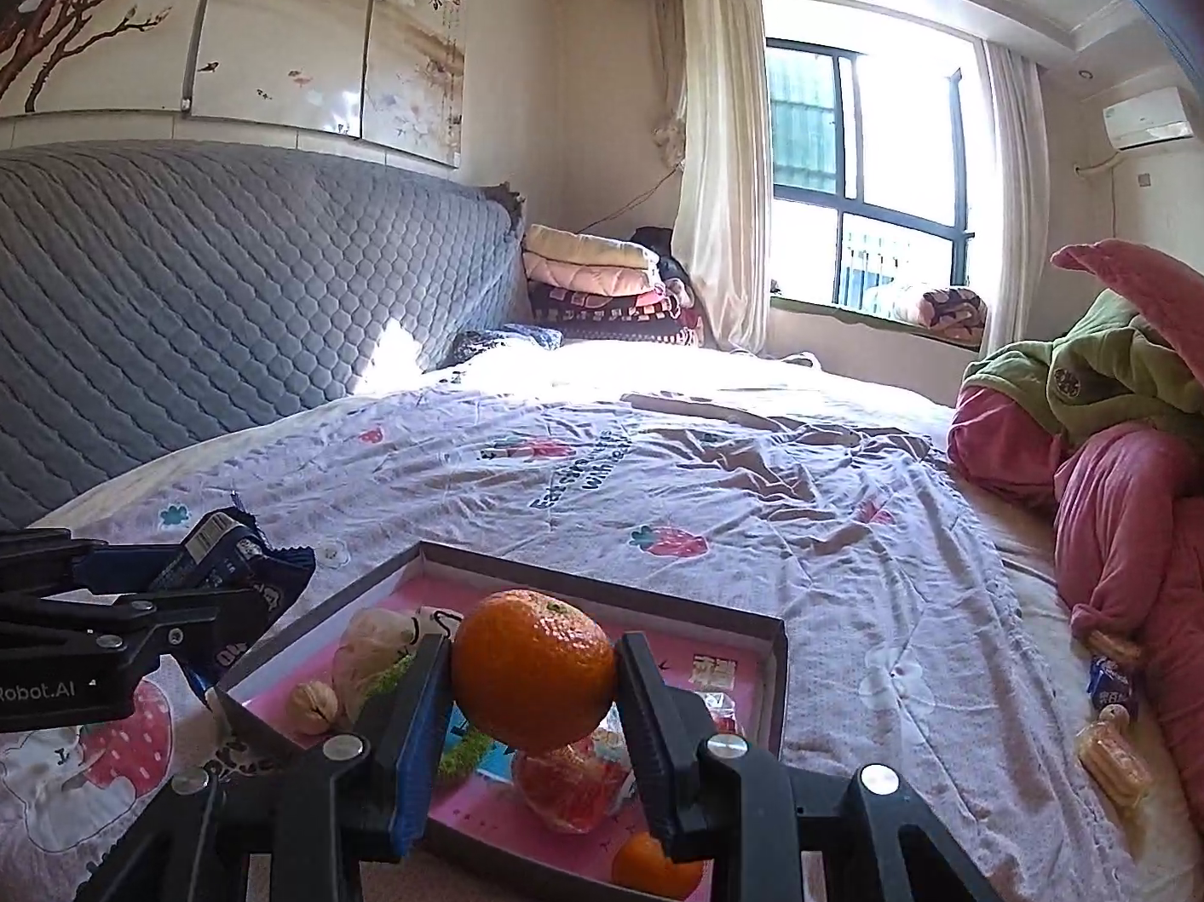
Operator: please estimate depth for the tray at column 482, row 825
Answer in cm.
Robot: 22.1 cm
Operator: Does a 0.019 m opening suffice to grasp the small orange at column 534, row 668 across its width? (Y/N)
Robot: N
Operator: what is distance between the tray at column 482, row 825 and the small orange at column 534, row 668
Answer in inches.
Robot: 6.7 in
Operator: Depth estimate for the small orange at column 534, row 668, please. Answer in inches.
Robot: 4.1 in
